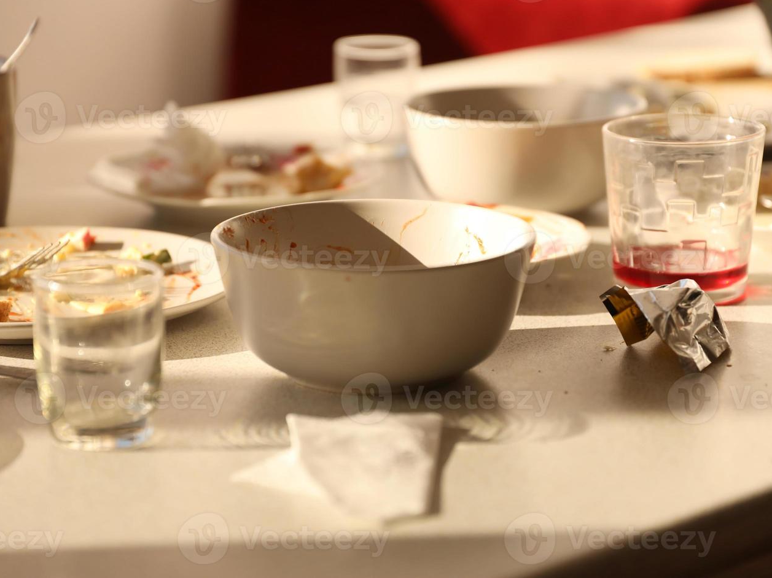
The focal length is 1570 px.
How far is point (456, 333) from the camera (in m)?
0.71
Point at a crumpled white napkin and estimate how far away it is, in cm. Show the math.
Pixel: (357, 464)
Edge pixels: (231, 476), (435, 462)
Span in pixels = √((435 − 231)² + (476 − 462)²) = 204 px
Physical span ≈ 8.6 cm
Depth = focal length × physical span ÷ span in pixels = 1570 × 8.6 ÷ 204 = 66.2 cm
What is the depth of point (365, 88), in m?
1.31
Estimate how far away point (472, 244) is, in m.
0.79
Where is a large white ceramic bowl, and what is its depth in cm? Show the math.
Pixel: (374, 286)
Edge pixels: (225, 289), (522, 283)
Span in pixels = √((522 − 225)² + (289 − 283)²) = 297 px
Physical span ≈ 13.6 cm
Depth = focal length × physical span ÷ span in pixels = 1570 × 13.6 ÷ 297 = 71.9 cm
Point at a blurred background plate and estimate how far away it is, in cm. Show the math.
Pixel: (213, 208)
Edge pixels: (91, 181), (368, 195)
Span in pixels = √((368 − 91)² + (195 − 181)²) = 277 px
Physical span ≈ 18.1 cm
Depth = focal length × physical span ÷ span in pixels = 1570 × 18.1 ÷ 277 = 102.6 cm
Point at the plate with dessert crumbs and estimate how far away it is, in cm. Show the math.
Pixel: (226, 177)
Edge pixels: (88, 174), (376, 174)
Span in pixels = 376 − 88 = 288 px
Physical span ≈ 19.5 cm
Depth = focal length × physical span ÷ span in pixels = 1570 × 19.5 ÷ 288 = 106.3 cm
